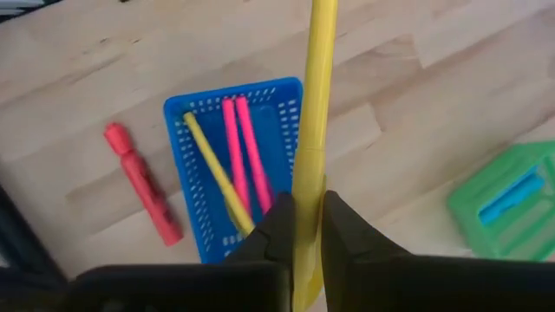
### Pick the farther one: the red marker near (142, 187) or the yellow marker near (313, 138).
The red marker

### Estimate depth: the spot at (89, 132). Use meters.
0.252 meters

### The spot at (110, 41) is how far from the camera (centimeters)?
24.8 centimeters

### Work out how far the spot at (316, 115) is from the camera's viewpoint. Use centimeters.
9.6 centimeters

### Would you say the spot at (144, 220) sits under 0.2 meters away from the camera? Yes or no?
No

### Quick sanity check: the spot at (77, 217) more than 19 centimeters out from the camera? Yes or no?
Yes

